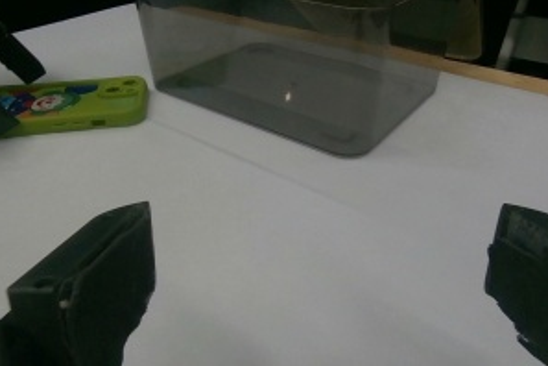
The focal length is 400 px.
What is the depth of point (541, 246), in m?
0.074
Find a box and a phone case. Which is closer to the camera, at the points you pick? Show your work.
Box: pixel (268, 50), depth: about 27.3 cm
Phone case: pixel (59, 106), depth: about 32.6 cm
Depths: 27.3 < 32.6
Answer: box
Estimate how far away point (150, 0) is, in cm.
31.7
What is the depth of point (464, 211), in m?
0.238
